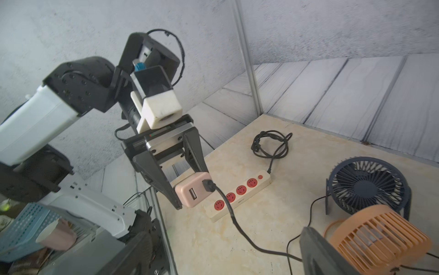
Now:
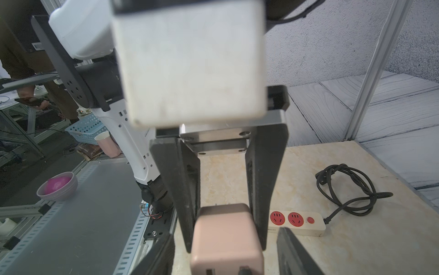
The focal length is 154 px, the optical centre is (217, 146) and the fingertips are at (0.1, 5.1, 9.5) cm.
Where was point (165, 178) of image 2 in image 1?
[151, 175]
